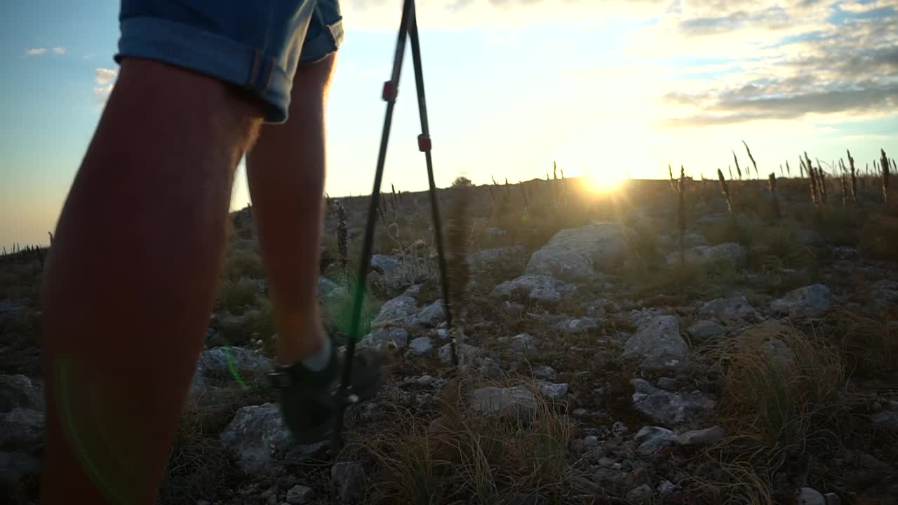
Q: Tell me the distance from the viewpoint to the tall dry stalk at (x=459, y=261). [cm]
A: 153.3 centimeters
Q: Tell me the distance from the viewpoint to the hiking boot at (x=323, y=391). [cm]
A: 95.3 centimeters
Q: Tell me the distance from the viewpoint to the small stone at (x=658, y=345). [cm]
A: 151.4 centimeters
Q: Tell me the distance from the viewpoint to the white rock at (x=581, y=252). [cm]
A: 277.9 centimeters
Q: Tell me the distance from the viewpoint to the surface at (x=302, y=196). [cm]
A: 89.1 centimeters
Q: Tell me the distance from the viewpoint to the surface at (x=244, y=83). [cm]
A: 60.7 centimeters
